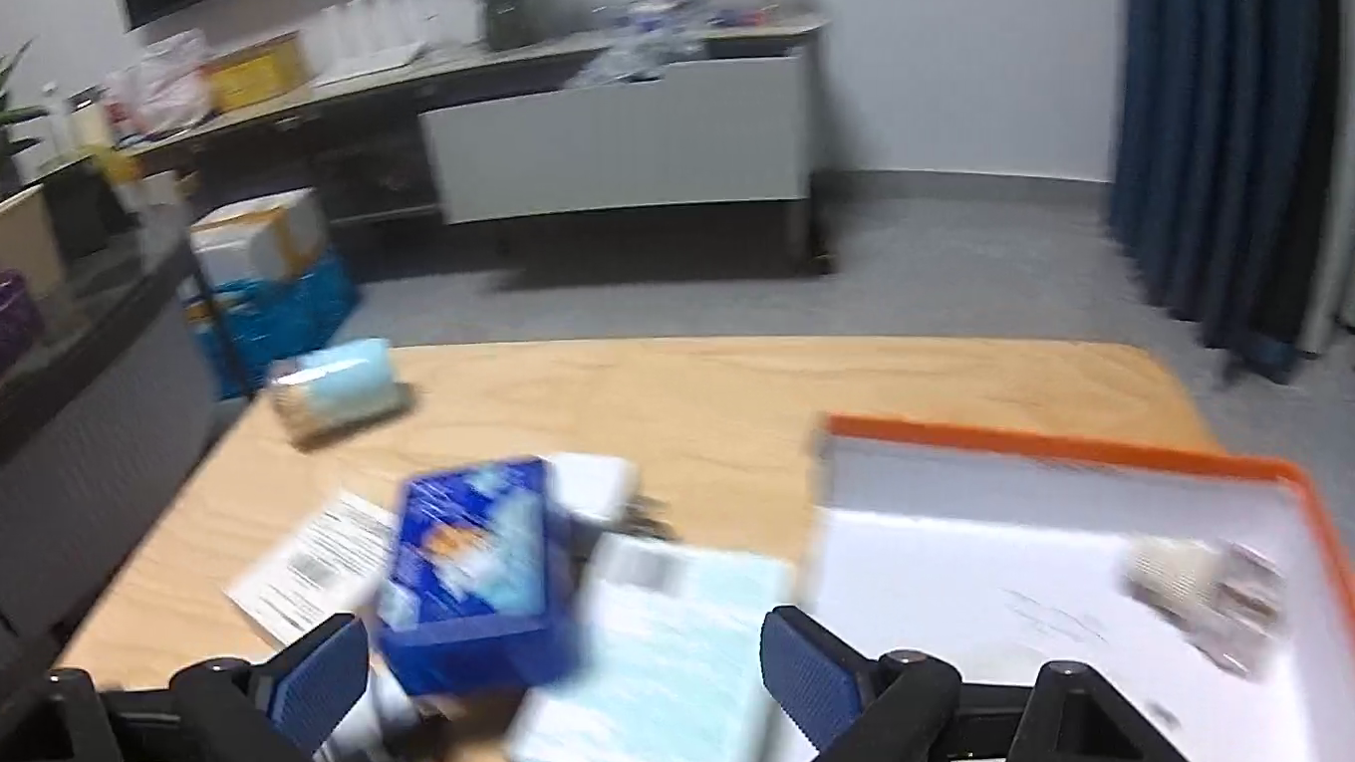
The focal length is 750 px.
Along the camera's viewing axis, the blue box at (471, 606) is 21.2 cm out.
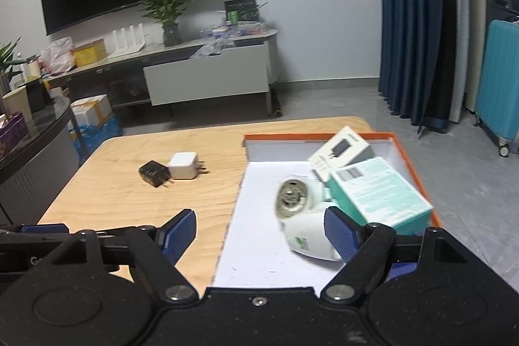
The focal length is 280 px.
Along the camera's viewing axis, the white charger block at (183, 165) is 39.3 cm out.
